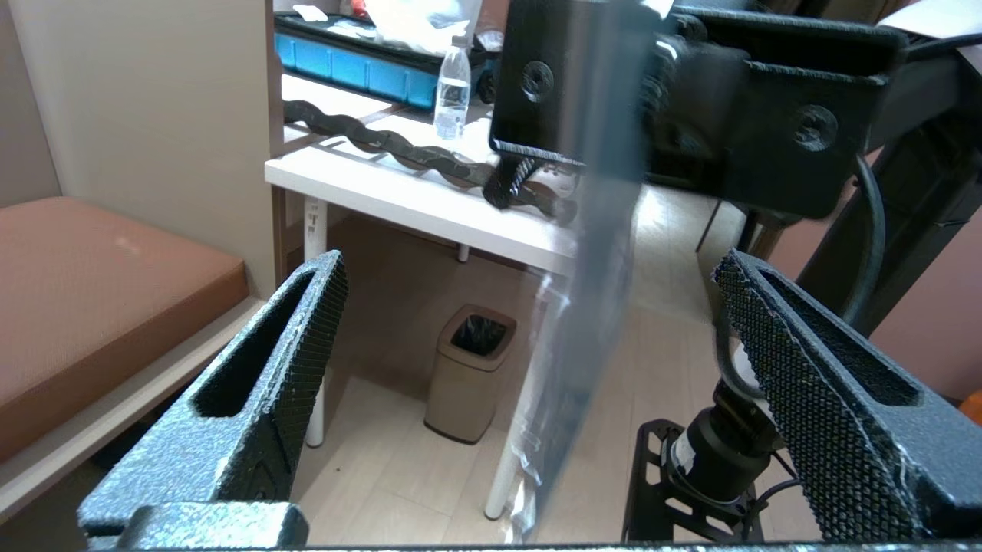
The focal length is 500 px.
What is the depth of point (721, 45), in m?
0.130
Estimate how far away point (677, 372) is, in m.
1.729
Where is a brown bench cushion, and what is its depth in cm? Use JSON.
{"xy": [100, 284], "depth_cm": 77.1}
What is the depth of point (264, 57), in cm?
72.6
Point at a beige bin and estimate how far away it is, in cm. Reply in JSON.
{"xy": [470, 372], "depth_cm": 117.3}
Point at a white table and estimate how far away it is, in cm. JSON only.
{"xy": [430, 199], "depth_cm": 80.0}
